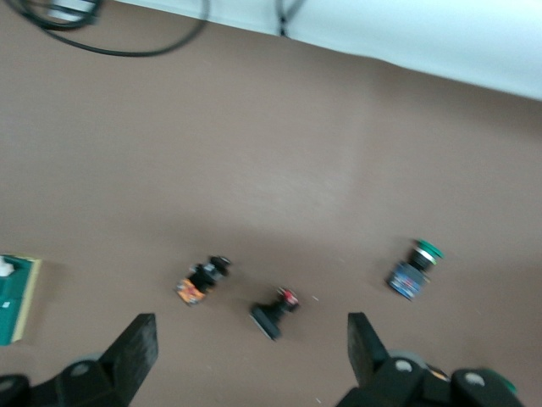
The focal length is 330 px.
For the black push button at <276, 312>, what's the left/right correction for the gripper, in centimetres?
Approximately 2 cm right.

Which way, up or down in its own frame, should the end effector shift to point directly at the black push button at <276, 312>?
It's down in the gripper's frame.

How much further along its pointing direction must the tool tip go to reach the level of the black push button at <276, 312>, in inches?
Around 11 in forward.

